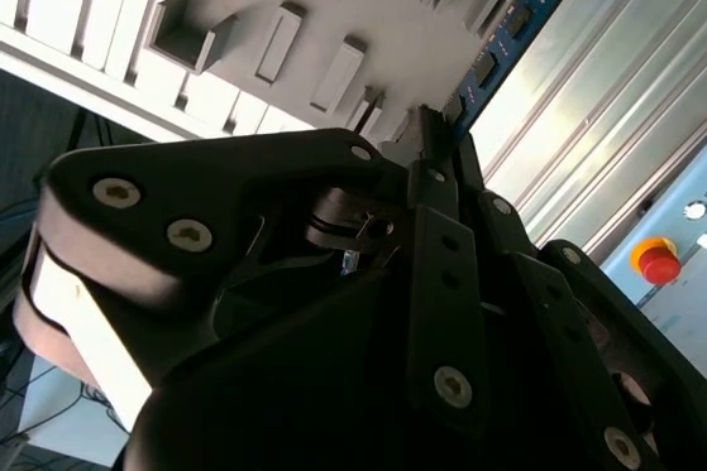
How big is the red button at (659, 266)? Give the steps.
Real size ≈ 3.0 cm
Endpoints: (649, 249), (669, 282)
Size in the image = √((669 − 649)² + (282 − 249)²) = 39 px
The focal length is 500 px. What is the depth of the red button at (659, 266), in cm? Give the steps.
Distance from the camera = focal length × real size ÷ size in the image = 500 × 3.0 ÷ 39 = 38.5 cm
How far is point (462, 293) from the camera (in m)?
0.088
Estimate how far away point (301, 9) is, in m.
0.338
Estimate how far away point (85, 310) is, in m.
0.074
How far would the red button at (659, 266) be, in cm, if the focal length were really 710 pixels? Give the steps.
Distance from the camera = focal length × real size ÷ size in the image = 710 × 3.0 ÷ 39 = 54.6 cm
